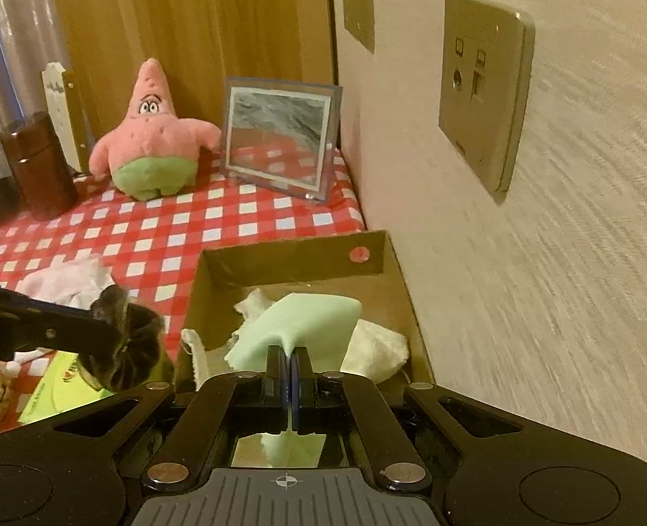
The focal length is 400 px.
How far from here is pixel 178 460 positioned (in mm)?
56

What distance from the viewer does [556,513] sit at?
45 millimetres

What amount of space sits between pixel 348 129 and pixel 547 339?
0.56m

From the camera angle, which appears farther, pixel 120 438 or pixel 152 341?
pixel 152 341

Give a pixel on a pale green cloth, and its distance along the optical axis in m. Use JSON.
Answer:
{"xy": [303, 326], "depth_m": 0.146}

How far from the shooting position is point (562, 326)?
135 mm

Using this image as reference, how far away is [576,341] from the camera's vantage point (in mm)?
125

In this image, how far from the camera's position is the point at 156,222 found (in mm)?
599

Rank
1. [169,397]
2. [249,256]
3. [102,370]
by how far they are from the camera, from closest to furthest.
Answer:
[169,397] < [102,370] < [249,256]

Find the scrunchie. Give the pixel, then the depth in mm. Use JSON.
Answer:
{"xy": [130, 345], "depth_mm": 204}

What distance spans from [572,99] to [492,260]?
0.10 metres

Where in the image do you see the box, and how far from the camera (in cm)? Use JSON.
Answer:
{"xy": [287, 259], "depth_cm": 46.0}

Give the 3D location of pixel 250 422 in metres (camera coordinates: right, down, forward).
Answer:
(-0.017, 0.039, 0.092)

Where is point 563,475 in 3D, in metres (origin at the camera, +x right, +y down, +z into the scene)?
(0.042, 0.036, 0.053)

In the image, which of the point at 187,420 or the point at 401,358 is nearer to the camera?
the point at 187,420

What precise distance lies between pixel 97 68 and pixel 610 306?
2.652ft

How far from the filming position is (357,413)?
0.257ft

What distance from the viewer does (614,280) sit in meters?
0.10

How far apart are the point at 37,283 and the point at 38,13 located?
1387mm

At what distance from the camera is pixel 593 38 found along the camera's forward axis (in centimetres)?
9.0
